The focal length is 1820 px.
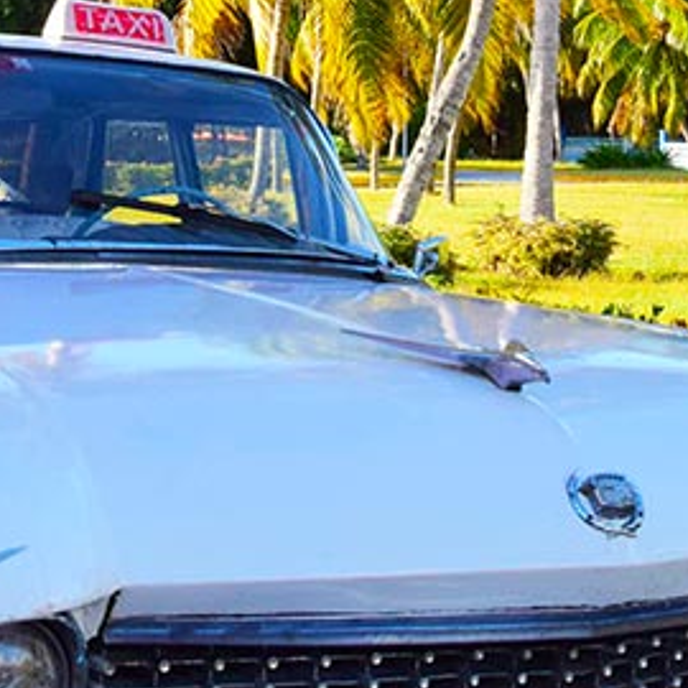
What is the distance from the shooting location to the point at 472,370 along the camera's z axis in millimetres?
2813

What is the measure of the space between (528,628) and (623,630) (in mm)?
150

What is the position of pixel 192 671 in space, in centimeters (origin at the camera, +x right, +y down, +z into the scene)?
(-19, 41, 229)

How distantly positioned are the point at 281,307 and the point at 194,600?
1.17 meters

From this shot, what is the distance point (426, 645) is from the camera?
2383 millimetres

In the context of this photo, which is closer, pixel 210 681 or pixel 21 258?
pixel 210 681

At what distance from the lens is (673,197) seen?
39.9 metres

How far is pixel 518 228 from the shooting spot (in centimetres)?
1824

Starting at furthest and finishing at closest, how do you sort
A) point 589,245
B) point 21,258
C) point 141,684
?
point 589,245 > point 21,258 > point 141,684

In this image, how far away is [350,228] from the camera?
431cm

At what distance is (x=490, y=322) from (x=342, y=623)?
1329mm

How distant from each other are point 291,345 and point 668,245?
20964mm

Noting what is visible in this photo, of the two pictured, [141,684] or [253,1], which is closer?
[141,684]

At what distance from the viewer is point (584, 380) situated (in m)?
2.90

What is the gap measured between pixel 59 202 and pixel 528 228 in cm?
1446

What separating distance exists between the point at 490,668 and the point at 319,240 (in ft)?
6.19

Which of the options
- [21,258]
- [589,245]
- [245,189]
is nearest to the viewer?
[21,258]

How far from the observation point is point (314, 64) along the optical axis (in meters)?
21.9

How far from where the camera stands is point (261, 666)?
2.31 m

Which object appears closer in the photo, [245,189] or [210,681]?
[210,681]

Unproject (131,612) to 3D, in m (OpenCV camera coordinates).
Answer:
(-0.26, 0.33, 2.20)

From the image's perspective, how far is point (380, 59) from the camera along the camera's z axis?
19.3 m

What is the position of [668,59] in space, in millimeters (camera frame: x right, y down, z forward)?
(10260, -8982, 58637)
